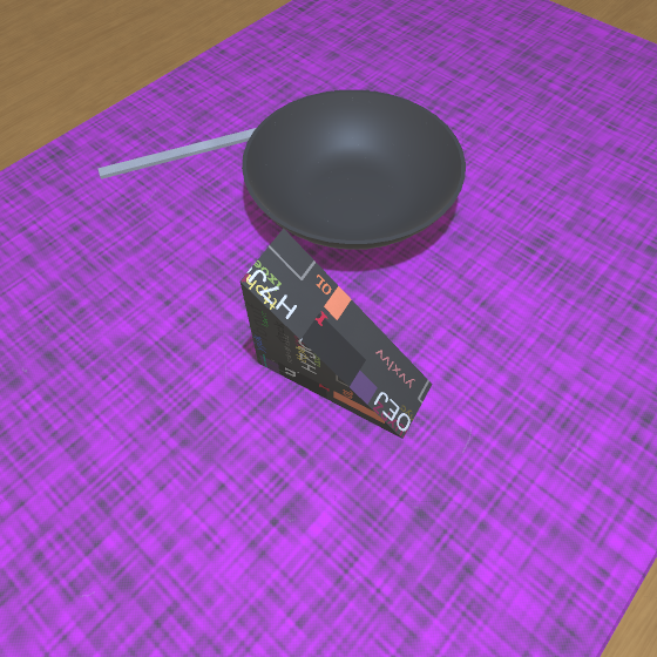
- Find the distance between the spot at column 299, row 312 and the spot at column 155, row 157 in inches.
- 9.3 inches
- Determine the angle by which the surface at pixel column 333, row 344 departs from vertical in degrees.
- 50 deg
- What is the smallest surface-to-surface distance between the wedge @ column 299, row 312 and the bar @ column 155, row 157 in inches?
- 7.0 inches
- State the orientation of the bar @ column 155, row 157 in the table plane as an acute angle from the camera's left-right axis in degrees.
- 21 deg
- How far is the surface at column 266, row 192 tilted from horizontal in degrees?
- 50 deg
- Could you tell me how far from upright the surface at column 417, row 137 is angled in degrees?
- 39 deg
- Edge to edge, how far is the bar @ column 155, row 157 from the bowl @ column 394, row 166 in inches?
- 1.6 inches
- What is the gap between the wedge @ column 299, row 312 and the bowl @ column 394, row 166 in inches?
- 1.4 inches
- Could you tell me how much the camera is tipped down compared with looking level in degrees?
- 58 deg
